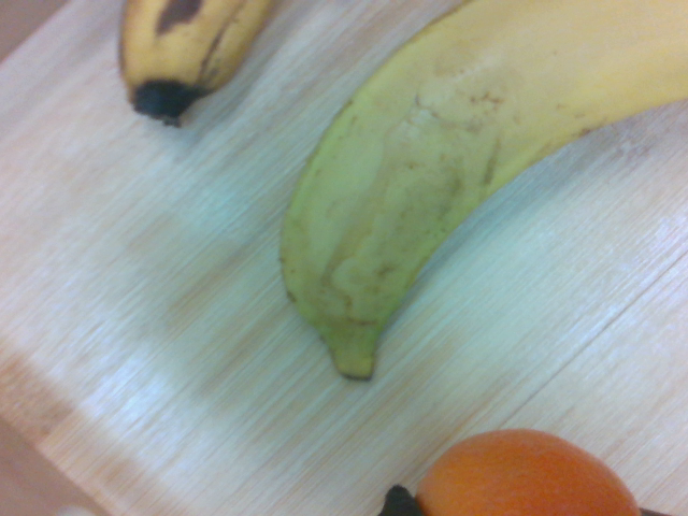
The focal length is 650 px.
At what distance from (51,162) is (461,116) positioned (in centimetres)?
15.3

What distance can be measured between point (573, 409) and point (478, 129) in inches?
5.01

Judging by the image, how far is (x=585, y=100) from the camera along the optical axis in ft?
0.602

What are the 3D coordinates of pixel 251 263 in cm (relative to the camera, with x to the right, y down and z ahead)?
(-3.6, 0.5, 24.8)

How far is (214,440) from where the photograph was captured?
0.251m

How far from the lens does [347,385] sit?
0.826 ft

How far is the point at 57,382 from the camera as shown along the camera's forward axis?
247 millimetres

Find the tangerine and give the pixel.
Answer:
(527,475)

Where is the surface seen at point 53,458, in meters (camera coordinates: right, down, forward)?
(-0.110, 0.078, 0.248)

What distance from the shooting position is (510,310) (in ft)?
0.812

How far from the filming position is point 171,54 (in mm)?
214

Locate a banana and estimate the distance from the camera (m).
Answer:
(452,172), 0.191 m

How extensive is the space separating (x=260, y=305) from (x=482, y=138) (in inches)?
4.30

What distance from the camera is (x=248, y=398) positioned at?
0.251 m

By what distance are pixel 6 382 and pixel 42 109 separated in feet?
0.336

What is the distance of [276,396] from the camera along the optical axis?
0.252m
